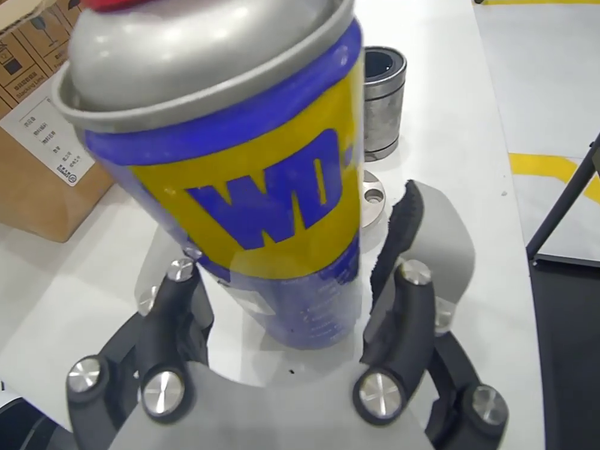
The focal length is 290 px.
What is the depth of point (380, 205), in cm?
18.3
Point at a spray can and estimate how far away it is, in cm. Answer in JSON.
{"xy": [211, 79], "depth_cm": 4.6}
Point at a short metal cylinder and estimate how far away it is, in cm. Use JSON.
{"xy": [383, 64], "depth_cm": 19.9}
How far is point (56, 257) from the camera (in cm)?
24.5
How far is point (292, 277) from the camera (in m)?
0.087
